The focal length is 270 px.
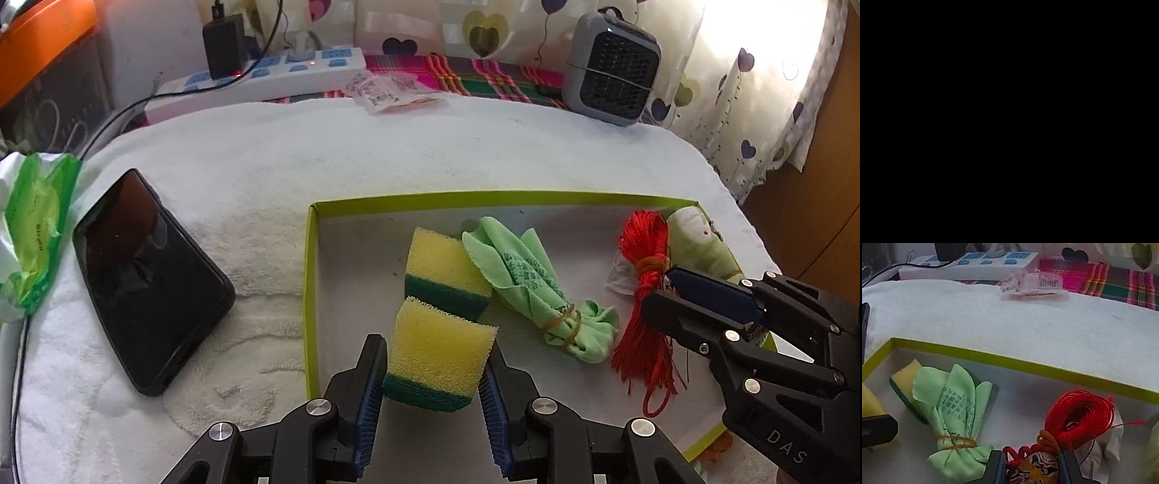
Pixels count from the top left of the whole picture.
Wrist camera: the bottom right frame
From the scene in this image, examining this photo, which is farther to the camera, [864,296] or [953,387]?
[864,296]

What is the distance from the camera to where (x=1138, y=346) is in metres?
0.236

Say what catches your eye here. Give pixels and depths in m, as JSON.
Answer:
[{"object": "red tassel", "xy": [1034, 482], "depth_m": 0.113}]

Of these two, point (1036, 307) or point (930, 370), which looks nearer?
point (930, 370)

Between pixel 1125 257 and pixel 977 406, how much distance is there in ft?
1.218

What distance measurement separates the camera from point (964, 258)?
1.430ft

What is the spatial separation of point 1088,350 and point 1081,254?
0.262m

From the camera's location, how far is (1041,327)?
26.8 centimetres

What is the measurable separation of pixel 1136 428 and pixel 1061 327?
5.39 inches

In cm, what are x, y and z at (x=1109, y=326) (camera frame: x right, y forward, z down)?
(10.3, 26.4, -4.0)

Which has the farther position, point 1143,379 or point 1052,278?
point 1052,278

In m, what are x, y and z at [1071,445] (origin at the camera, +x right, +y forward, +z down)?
(0.029, 0.121, 0.039)

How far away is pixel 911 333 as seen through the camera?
0.948 ft

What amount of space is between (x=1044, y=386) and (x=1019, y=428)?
0.107 ft

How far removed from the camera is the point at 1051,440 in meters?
0.123

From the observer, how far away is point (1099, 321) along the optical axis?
0.271 meters

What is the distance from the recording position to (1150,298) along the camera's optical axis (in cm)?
32.9

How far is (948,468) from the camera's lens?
0.137 m
